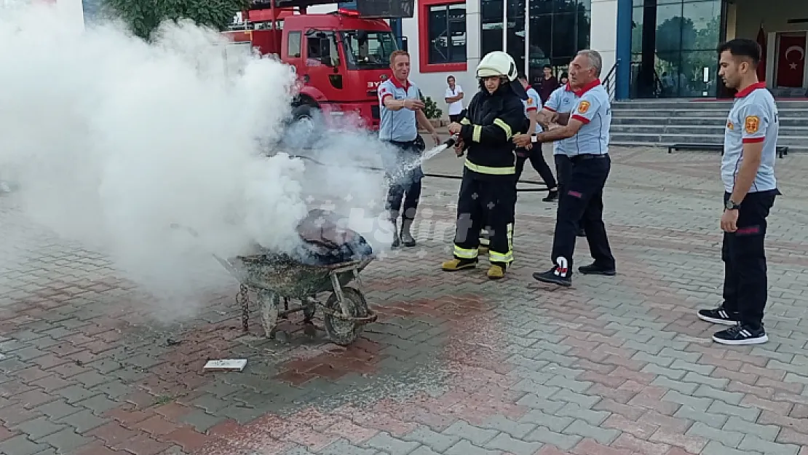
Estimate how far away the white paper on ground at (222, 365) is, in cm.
461.3
